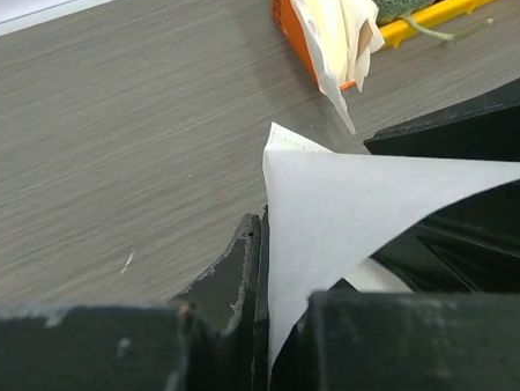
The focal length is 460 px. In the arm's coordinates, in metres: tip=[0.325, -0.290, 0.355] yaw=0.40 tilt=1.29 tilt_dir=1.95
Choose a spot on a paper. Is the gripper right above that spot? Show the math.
Paper: pixel (339, 206)
Going straight down, the gripper lands at: (271, 229)
Offset right in the image ≈ 0.013 m
Offset up in the image ≈ -0.008 m (measured in the arm's xy plane; from this camera angle, the point appears above the landing spot)
Image right, in the arm's axes = (cos(yaw), sin(yaw)) = (cos(0.40), sin(0.40)) = (0.921, 0.389)
Image up, in the arm's axes = (-sin(yaw), cos(yaw)) = (-0.389, 0.921)
Move = offset right × image right + offset up × image up = 0.013 × (0.921, 0.389) + (-0.008) × (-0.389, 0.921) = (0.015, -0.002) m
Target = tip + move = (0.325, -0.290) + (0.015, -0.002) = (0.340, -0.292) m
Distance to move = √(0.015² + (-0.002)²) = 0.015 m
Lined up (within 0.02 m)? 0.015 < 0.02, so yes
